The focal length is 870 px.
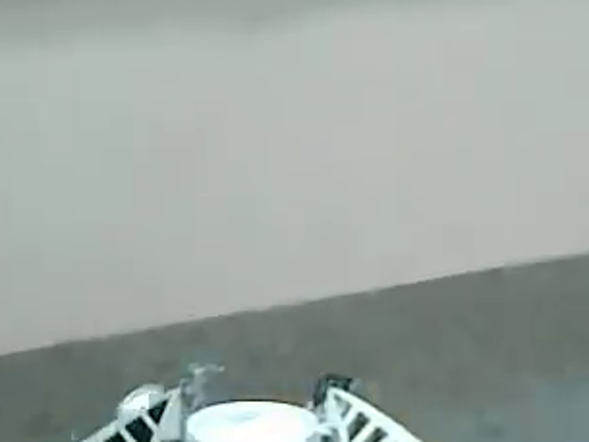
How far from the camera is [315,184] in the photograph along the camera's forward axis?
1.780ft

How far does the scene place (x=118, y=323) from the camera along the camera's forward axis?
555 millimetres

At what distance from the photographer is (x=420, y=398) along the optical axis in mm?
533

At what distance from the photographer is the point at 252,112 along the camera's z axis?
0.499 meters

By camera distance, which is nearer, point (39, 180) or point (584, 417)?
point (39, 180)

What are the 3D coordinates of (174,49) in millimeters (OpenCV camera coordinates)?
(-63, -90, 462)

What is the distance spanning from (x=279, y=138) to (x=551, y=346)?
0.228 meters

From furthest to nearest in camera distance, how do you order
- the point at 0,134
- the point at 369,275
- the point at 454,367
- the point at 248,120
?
the point at 369,275, the point at 454,367, the point at 248,120, the point at 0,134

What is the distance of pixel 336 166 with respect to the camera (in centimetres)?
53.9

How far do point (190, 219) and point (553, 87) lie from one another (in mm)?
235

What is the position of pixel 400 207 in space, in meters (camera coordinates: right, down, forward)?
(0.069, -0.008, 0.575)

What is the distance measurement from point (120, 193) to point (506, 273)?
0.290 m

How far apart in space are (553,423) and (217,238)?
230 millimetres

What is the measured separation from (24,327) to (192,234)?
0.399 ft

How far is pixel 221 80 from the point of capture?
481mm

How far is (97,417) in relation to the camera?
50.6 cm

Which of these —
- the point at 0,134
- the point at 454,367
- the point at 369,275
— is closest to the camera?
the point at 0,134

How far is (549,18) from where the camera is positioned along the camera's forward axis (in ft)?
1.710

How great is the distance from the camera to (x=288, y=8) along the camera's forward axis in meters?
0.468

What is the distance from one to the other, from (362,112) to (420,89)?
36 millimetres

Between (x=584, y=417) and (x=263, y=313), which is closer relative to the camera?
(x=584, y=417)

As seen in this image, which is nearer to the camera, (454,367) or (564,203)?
(454,367)

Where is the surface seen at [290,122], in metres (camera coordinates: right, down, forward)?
(-0.003, -0.057, 0.511)
